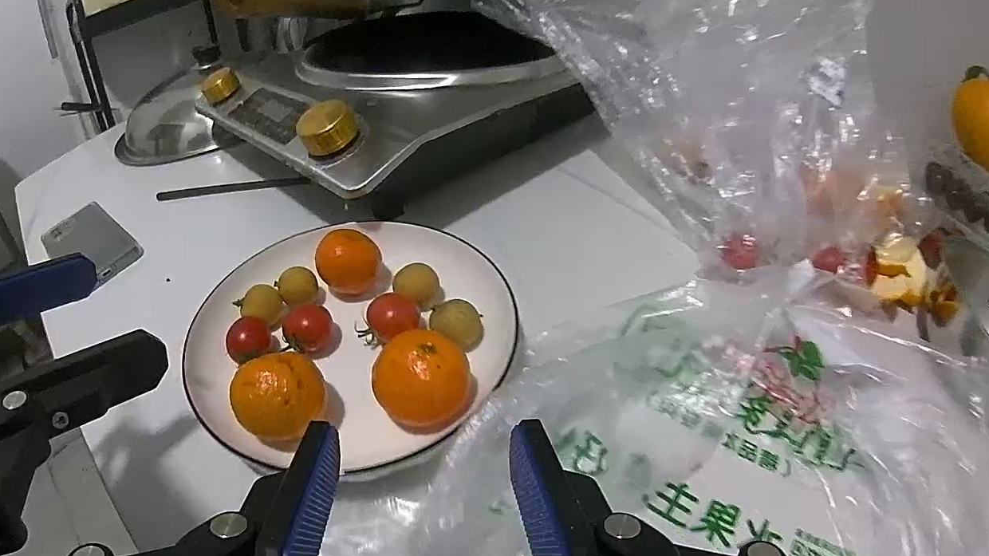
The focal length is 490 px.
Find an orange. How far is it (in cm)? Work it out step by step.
Location: (277, 392)
Endpoints: (270, 354), (285, 440)
Size in the image = sqrt((285 - 270)^2 + (440 - 354)^2) = 87 px
Real size: about 3.9 cm
Distance from the camera = focal length * real size / size in the image = 490 * 3.9 / 87 = 22.0 cm
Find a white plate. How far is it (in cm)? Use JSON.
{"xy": [375, 442], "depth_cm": 22.1}
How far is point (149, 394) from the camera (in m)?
0.258
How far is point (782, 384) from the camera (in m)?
0.207
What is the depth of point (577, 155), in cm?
43.2
